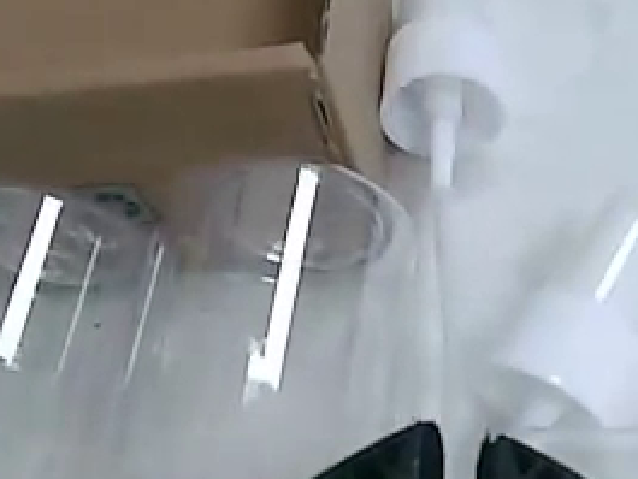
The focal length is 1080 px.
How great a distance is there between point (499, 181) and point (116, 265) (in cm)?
7.9

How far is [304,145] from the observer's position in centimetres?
19.5

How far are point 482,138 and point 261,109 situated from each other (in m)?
0.056

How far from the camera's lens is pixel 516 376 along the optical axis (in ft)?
0.661

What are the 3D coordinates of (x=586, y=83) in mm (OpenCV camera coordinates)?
(59, -35, 238)

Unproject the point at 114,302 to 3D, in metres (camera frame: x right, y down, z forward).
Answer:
(-0.039, 0.012, 0.219)

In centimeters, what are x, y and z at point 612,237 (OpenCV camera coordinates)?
(5.5, -0.1, 20.1)

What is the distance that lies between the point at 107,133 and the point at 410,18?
0.069 meters

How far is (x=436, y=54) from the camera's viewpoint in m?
0.213

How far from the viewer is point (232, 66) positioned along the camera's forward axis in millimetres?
178

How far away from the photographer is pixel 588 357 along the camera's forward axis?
18.6 cm

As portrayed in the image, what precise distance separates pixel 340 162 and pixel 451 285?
37mm

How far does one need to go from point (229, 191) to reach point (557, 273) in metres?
0.063

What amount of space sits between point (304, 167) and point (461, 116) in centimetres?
3.7

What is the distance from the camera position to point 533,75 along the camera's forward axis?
0.242m

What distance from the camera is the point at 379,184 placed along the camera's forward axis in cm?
21.5

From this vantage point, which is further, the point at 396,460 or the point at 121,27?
the point at 121,27

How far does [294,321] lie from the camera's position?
211 mm

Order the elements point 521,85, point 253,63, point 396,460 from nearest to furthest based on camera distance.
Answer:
point 396,460 → point 253,63 → point 521,85

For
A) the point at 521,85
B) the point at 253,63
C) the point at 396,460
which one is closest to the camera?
the point at 396,460

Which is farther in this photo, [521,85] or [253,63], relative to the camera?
[521,85]

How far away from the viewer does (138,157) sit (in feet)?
0.657

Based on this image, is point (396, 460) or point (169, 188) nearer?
point (396, 460)
